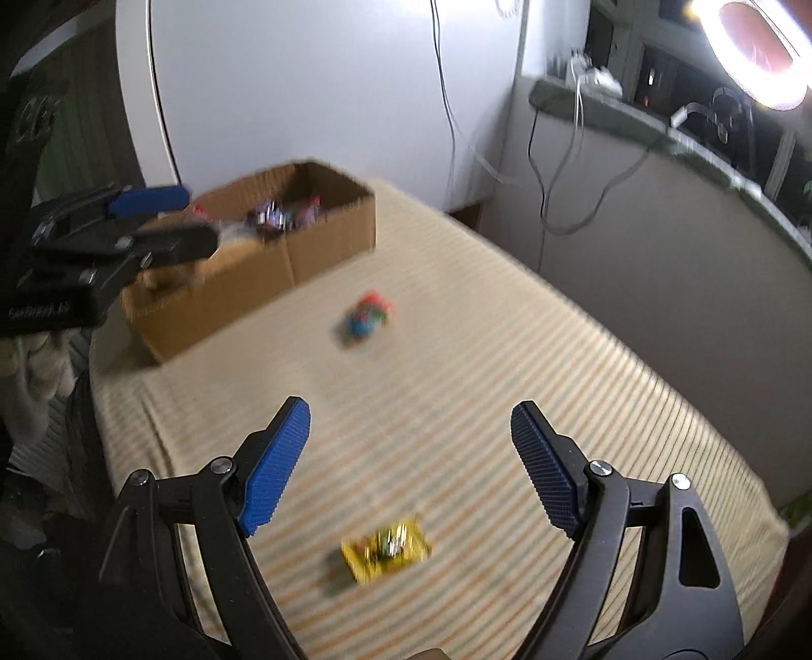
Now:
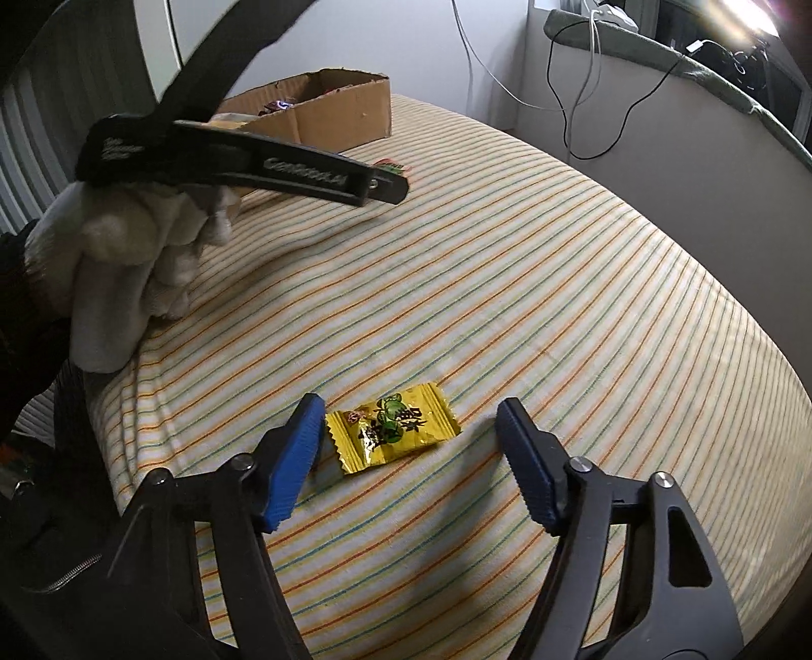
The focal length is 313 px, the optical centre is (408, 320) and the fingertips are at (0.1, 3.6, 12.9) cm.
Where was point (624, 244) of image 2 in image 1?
[580, 375]
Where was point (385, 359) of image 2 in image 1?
[379, 500]
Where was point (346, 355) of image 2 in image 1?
[350, 498]
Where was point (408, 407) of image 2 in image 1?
[396, 536]
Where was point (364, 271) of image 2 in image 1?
[358, 426]
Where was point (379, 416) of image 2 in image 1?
[377, 544]
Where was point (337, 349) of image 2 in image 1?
[343, 493]
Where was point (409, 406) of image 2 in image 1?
[397, 535]
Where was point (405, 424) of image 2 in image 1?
[394, 547]
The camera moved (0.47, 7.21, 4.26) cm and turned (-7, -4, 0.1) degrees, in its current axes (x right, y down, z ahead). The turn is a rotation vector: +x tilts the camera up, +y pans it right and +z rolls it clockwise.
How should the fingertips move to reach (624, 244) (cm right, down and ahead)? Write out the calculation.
In image 1: (580, 375)
Lens distortion: too large to triangulate
Estimated depth ≈ 17.9 cm
Right of the camera ≈ 15.4 cm
Down from the camera ≈ -5.4 cm
From the fingertips = (right, down, depth) − fingertips = (15.4, -5.4, 17.9) − (0.1, 3.6, 12.9) = (15.3, -9.0, 5.0) cm
If I closed now, would that point be between the fingertips? no
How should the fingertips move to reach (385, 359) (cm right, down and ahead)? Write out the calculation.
In image 1: (379, 500)
Lens distortion: too large to triangulate
Estimated depth ≈ 13.7 cm
Right of the camera = (x − centre x) × depth / focal length = (385 − 408) × 13.7 / 313 = -1.0 cm
Down from the camera = (y − centre y) × depth / focal length = (359 − 320) × 13.7 / 313 = 1.7 cm
From the fingertips = (right, down, depth) − fingertips = (-1.0, 1.7, 13.7) − (0.1, 3.6, 12.9) = (-1.1, -1.9, 0.8) cm
If I closed now, would that point be between the fingertips? maybe
